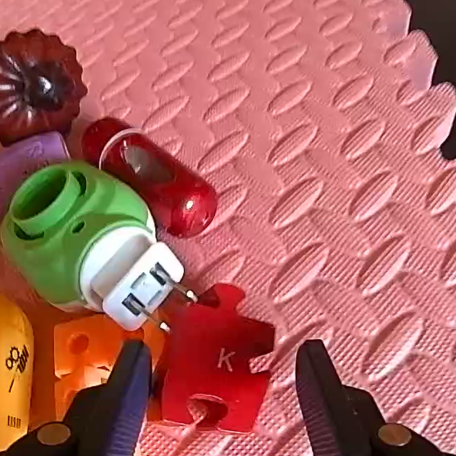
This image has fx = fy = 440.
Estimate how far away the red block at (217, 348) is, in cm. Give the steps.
Actual size ≈ 4.5 cm
Endpoints: (205, 427), (227, 284)
Size in pixels = sqrt((227 - 205)^2 + (427 - 284)^2) = 145 px
Depth = focal length * actual size / size in pixels = 440 * 4.5 / 145 = 13.7 cm
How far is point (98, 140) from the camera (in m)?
0.177
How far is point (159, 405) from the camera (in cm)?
12.4
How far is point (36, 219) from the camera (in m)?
0.138
